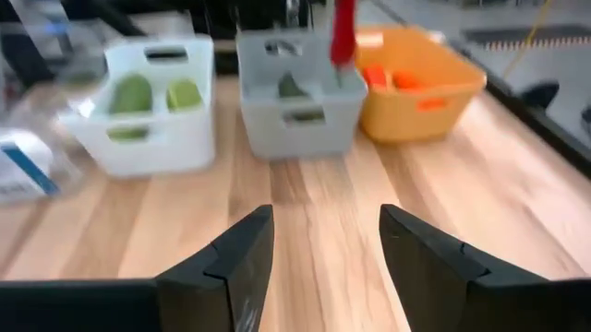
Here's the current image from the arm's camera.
Operator: Is the white basket seen at column 151, row 105 out past 7 inches from the camera? Return a boolean.
Robot: True
Operator: Depth of the orange basket seen at column 419, row 76 from the viewer? Round it. Spell it out.
Robot: Eighteen inches
Operator: What depth does the camera see pixel column 559, row 119 at? Round it. Spell it out.
Robot: Eighty-one inches
